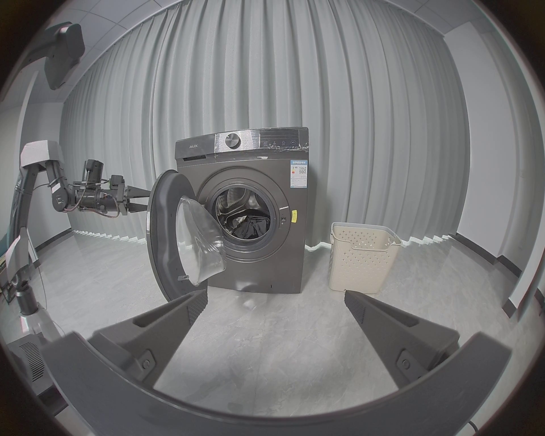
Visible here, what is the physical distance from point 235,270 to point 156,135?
1303 mm

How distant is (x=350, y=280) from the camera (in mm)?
726

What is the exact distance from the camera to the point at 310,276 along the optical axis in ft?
3.048

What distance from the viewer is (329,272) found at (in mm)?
794

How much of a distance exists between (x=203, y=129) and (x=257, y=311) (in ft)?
4.362

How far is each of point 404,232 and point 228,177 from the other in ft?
5.335

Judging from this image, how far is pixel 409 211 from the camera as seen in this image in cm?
108.2

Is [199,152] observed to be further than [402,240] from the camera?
No

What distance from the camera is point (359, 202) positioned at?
1.103m

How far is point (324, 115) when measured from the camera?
911 mm

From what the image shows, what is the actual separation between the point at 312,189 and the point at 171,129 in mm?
1264

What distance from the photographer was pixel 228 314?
660 mm

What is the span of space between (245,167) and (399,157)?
4.172ft

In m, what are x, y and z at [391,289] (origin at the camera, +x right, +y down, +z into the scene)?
(0.752, 0.451, 0.719)

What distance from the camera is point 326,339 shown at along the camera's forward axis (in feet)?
1.679

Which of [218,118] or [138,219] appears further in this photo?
[138,219]

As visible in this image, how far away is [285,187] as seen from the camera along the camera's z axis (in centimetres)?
58.3

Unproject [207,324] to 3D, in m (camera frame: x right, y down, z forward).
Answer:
(-0.319, 0.523, 0.589)

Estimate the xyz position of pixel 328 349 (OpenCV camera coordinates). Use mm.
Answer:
(235, 553, 466)

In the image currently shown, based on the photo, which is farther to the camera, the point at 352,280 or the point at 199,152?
the point at 352,280

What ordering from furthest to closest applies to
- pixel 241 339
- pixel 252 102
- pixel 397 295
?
1. pixel 252 102
2. pixel 397 295
3. pixel 241 339

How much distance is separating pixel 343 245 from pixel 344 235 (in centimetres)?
23.8

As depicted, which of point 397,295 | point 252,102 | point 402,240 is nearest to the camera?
point 397,295
